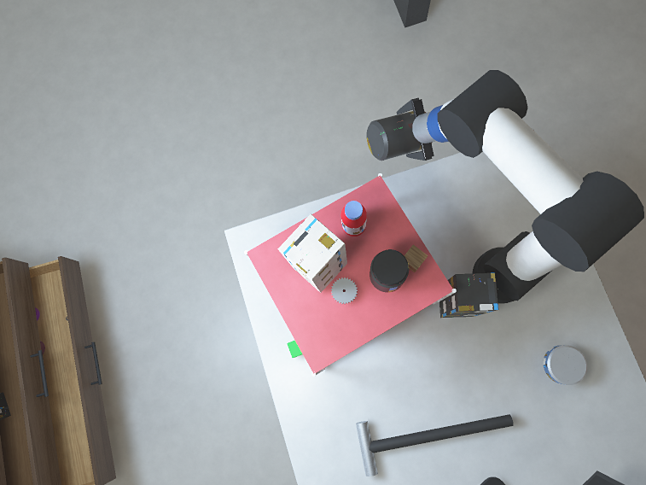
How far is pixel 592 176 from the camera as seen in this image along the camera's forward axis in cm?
70.1

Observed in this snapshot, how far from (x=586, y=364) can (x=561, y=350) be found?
0.060 m

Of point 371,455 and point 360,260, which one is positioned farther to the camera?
point 371,455

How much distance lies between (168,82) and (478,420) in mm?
1941

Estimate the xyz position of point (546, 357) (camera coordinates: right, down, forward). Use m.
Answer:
(0.495, 0.254, 1.118)

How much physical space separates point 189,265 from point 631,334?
178.1cm

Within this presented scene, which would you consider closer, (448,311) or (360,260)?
(360,260)

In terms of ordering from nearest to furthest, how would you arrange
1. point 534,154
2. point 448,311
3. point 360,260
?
point 534,154, point 360,260, point 448,311

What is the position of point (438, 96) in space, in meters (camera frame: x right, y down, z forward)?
(0.501, -0.633, 2.209)

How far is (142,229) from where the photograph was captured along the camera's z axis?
7.144 ft

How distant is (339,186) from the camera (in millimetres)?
2156

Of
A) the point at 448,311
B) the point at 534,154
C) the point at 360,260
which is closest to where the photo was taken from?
the point at 534,154

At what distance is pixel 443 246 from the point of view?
1.204 metres

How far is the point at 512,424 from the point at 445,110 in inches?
27.58

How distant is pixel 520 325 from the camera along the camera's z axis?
1.155 meters

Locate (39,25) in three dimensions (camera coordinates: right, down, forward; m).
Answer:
(-1.335, -1.023, 2.419)

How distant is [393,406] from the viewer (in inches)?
44.81

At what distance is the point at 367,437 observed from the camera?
3.626 feet

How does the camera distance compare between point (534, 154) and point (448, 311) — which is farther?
point (448, 311)

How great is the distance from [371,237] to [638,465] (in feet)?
2.529

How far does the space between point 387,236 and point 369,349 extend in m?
0.335

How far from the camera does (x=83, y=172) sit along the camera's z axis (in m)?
2.250

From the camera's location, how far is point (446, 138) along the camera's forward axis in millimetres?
877
